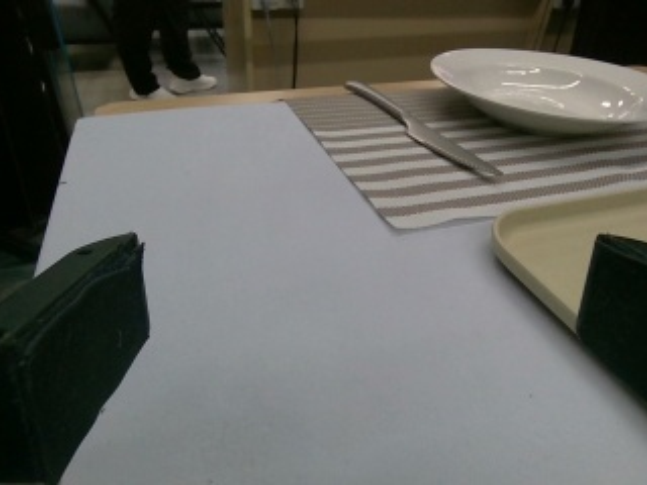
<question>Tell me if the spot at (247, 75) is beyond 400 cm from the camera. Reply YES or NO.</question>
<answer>NO</answer>
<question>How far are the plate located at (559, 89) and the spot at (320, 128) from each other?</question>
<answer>The vector from the plate located at (559, 89) to the spot at (320, 128) has a length of 26.5 cm.</answer>
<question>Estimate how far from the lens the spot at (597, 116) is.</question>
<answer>In camera coordinates, the spot at (597, 116) has a depth of 40.7 cm.</answer>
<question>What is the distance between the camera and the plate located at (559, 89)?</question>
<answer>The camera sees the plate located at (559, 89) at a depth of 45.4 cm.</answer>
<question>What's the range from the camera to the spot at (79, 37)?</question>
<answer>The estimated depth of the spot at (79, 37) from the camera is 253.2 cm.</answer>
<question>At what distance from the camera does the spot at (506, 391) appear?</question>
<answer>The distance between the lens and the spot at (506, 391) is 16.8 cm.</answer>
